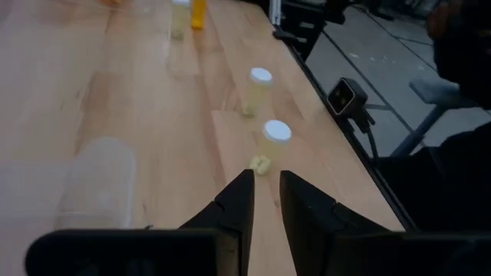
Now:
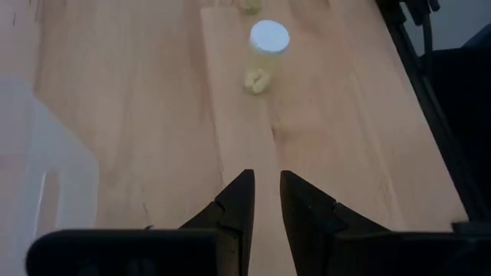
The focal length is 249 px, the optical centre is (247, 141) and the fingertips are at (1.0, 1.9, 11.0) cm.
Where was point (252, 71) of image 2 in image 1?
[256, 157]
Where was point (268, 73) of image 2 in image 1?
[271, 158]
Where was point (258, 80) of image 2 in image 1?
[262, 163]
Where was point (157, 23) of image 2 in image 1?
[179, 118]
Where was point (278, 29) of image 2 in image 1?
[282, 125]
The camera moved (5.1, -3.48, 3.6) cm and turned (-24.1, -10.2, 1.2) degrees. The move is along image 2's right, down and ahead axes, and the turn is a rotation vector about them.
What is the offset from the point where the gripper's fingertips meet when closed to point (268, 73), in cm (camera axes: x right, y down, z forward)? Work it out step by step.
Same point in image 1: (271, 158)
Lens distortion: small
With the camera's turn undone = (271, 158) rotated by (24.1, 10.2, -1.2) degrees = (320, 47)
Parallax in x = 320 - 268 = 52 px
Pixels from centre = 320 - 247 = 73 px
Depth = (focal length * move right - pixels from centre * move ahead) / parallax = (249 * 5.1 - 73 * 3.6) / 52 = (1269.9 - 262.8) / 52 = 1007.1 / 52 = 19.4 cm
Right of the camera = (x - centre x) * depth / focal length = (268 - 247) * 19.4 / 249 = 1.6 cm
Down from the camera = (y - centre y) * depth / focal length = (73 - 141) * 19.4 / 249 = -5.3 cm
Offset = (right, down, depth) - fingertips = (1.6, -5.3, 19.4) - (1.0, 1.9, 11.0) = (0.6, -7.2, 8.4) cm
If I closed now, would that point be between the fingertips? no
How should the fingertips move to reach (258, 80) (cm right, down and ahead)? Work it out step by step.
Same point in image 1: (262, 163)
Lens distortion: small
With the camera's turn undone = (262, 163) rotated by (24.1, 10.2, -1.2) degrees = (310, 53)
Parallax in x = 310 - 258 = 52 px
Pixels from centre = 310 - 247 = 63 px
Depth = (focal length * move right - pixels from centre * move ahead) / parallax = (249 * 5.1 - 63 * 3.6) / 52 = (1269.9 - 226.8) / 52 = 1043.1 / 52 = 20.1 cm
Right of the camera = (x - centre x) * depth / focal length = (258 - 247) * 20.1 / 249 = 0.9 cm
Down from the camera = (y - centre y) * depth / focal length = (80 - 141) * 20.1 / 249 = -4.9 cm
Offset = (right, down, depth) - fingertips = (0.9, -4.9, 20.1) - (1.0, 1.9, 11.0) = (-0.1, -6.8, 9.1) cm
If I closed now, would that point be between the fingertips? no
